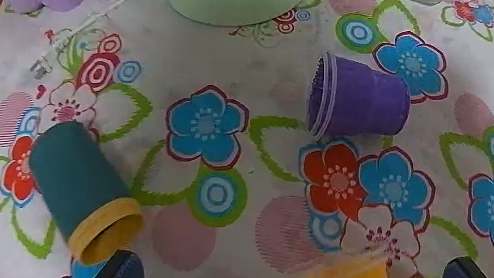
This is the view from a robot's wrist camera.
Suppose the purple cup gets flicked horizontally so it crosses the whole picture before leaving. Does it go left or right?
left
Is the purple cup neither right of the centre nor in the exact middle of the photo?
no
